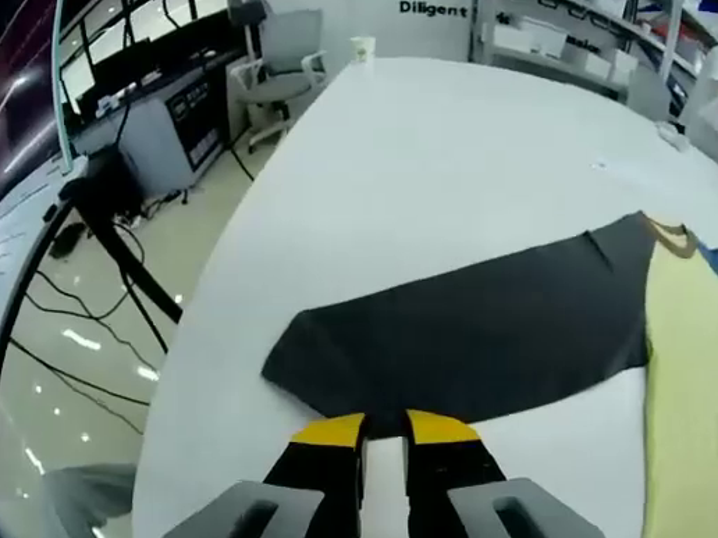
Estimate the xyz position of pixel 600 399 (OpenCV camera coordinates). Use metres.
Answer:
(0.171, 0.093, 0.142)

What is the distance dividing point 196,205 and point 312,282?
177.1cm

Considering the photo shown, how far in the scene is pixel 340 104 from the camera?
18.28 inches

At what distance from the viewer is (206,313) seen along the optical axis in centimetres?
21.8

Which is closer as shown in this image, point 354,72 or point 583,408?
point 583,408

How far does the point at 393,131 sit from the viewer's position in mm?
379

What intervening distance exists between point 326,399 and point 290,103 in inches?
83.79

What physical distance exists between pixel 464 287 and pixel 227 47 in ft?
8.281

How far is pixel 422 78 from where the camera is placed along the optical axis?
1.842ft

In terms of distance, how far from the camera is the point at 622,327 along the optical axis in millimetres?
171

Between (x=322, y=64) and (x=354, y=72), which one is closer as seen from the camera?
(x=354, y=72)

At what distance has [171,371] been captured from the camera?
0.186 m

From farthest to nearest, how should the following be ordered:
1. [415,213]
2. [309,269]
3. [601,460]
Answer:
[415,213] > [309,269] > [601,460]

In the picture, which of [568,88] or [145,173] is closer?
[568,88]

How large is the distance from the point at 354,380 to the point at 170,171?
2.059 metres

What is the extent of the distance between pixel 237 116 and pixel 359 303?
2344 mm

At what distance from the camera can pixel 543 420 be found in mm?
144

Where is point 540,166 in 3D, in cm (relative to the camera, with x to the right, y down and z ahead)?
(23.4, -13.8, 31.8)

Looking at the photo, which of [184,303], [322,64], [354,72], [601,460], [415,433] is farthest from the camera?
[322,64]

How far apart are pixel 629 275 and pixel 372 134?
360 mm

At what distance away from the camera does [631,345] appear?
15.9cm

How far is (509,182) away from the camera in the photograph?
29.4 centimetres

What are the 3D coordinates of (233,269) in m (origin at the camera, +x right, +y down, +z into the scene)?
(-0.111, -0.001, 0.244)
